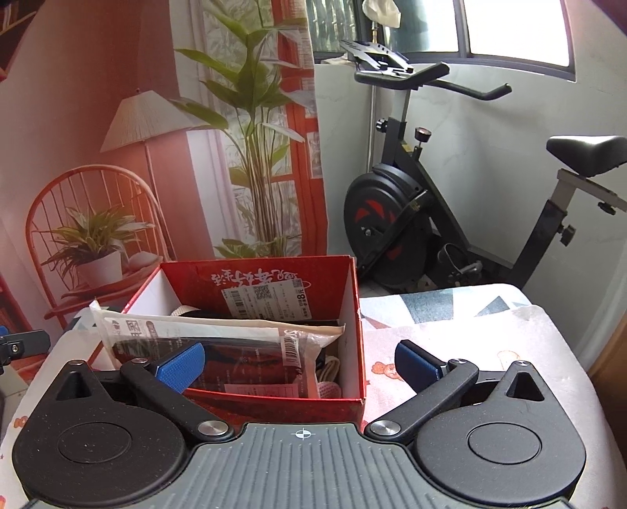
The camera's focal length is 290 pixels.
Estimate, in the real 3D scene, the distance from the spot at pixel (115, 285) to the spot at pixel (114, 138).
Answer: 0.406 metres
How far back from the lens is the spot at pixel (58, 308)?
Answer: 0.643 metres
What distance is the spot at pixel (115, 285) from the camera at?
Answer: 0.715 metres
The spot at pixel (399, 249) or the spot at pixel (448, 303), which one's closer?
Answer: the spot at pixel (448, 303)
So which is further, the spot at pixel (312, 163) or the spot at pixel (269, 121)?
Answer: the spot at pixel (312, 163)
